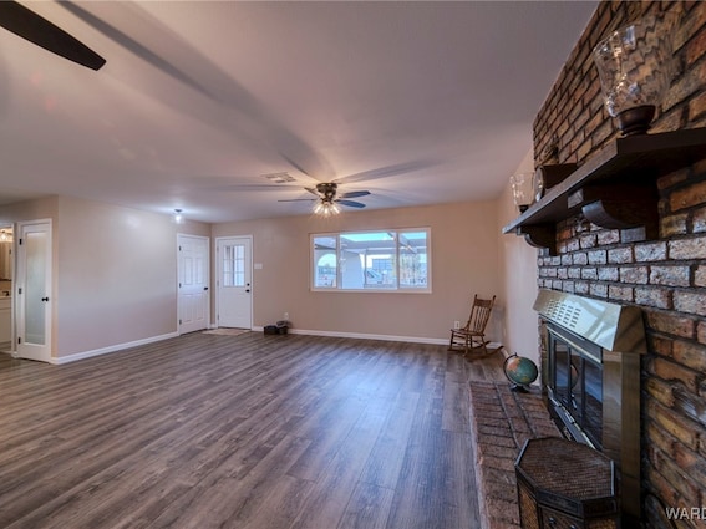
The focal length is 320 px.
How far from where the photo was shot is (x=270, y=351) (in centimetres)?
510

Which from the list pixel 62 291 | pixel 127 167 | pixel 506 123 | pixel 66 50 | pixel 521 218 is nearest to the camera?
pixel 66 50

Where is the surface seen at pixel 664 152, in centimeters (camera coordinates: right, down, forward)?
(80, -29, 88)

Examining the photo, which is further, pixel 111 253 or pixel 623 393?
pixel 111 253

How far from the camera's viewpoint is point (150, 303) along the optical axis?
5735mm

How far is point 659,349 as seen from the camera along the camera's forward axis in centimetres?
111

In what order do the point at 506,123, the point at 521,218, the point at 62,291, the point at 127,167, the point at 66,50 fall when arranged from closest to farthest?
the point at 66,50, the point at 521,218, the point at 506,123, the point at 127,167, the point at 62,291

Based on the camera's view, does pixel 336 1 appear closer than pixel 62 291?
Yes

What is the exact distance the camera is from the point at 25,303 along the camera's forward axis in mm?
4680

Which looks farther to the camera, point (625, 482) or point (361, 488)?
point (361, 488)

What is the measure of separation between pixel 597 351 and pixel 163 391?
3.78m

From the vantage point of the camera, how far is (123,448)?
230 centimetres

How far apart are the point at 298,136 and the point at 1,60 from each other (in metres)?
1.70

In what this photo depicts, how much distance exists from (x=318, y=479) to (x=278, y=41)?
2.48 metres

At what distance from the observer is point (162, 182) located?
380 cm

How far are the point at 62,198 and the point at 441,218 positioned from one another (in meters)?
5.81

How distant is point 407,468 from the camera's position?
2136 millimetres

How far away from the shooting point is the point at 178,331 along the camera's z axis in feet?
20.7

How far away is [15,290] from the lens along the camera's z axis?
4.75 meters

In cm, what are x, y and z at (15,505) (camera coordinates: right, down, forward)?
(-192, 137, 173)

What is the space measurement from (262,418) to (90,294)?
391cm

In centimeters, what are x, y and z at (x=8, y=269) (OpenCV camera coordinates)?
(-654, 10, 578)

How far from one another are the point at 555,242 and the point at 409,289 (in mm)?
3787
